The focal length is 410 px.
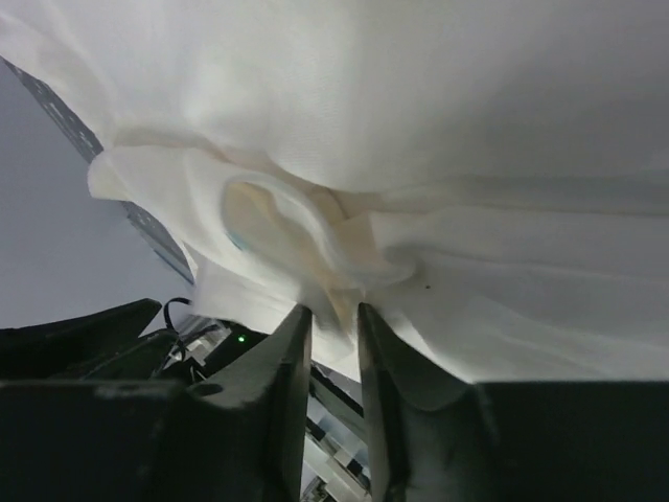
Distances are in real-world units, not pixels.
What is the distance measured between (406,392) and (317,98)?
0.066 metres

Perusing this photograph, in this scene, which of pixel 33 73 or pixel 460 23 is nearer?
pixel 460 23

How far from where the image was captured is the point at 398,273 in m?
0.113

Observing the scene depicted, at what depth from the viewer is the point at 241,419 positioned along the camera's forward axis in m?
0.059

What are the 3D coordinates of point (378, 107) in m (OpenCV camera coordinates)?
(0.008, -0.030, 0.084)

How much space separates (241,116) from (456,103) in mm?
73

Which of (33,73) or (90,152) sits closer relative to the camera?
(33,73)

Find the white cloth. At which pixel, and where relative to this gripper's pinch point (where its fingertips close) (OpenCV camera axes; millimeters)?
(345,252), offset (4, -20, -29)

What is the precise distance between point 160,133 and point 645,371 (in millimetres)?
193

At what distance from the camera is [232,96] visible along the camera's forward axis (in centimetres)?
12.0

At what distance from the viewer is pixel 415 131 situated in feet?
0.269

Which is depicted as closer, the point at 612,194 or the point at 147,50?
the point at 612,194

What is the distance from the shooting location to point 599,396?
0.110ft

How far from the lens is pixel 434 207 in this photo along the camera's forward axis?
95mm

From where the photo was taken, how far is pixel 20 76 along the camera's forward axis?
0.423 metres

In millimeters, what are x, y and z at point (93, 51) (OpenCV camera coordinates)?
(-110, -91, 181)

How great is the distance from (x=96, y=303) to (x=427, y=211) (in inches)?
28.74

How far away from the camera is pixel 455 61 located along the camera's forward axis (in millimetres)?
68
